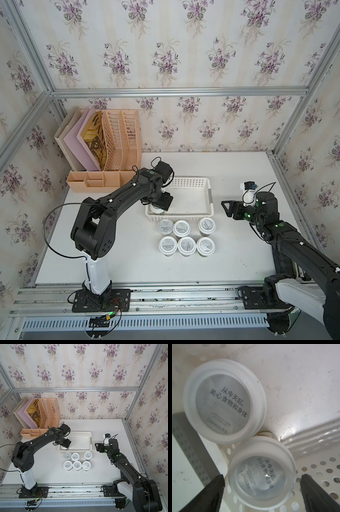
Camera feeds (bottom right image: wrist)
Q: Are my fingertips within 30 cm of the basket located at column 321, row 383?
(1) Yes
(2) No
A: (1)
